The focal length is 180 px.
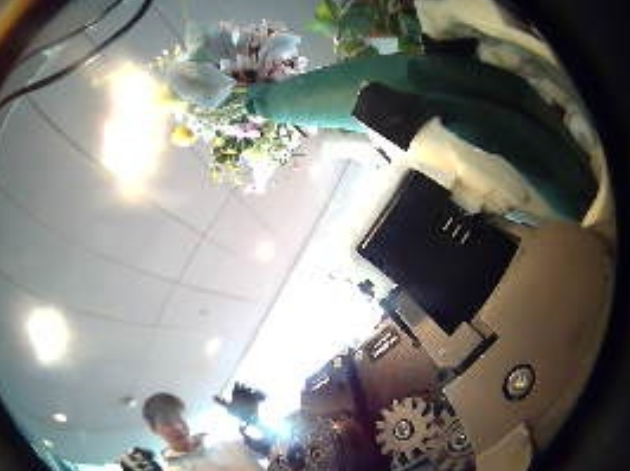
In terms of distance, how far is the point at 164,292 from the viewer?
1368mm

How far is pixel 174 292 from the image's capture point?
4.837 ft

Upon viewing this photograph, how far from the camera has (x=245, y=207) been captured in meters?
2.130

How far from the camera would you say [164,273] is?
52.62 inches

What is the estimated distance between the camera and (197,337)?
187.9cm

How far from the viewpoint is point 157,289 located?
1291 millimetres

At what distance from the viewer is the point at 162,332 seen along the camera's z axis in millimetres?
1383

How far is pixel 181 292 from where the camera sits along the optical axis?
5.114 feet
